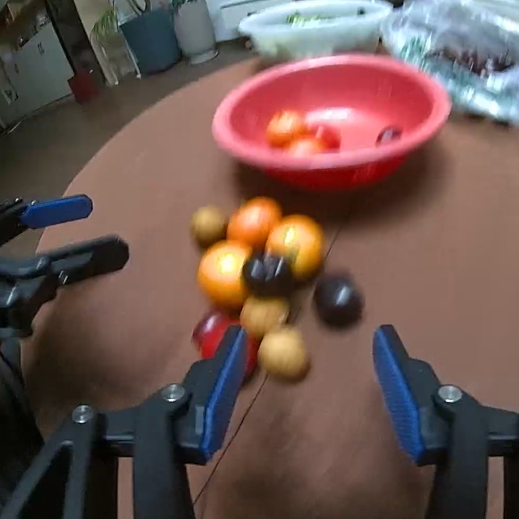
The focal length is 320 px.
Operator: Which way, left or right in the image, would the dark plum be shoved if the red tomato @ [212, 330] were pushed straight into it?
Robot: right
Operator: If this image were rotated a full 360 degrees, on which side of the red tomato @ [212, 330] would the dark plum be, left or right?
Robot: right
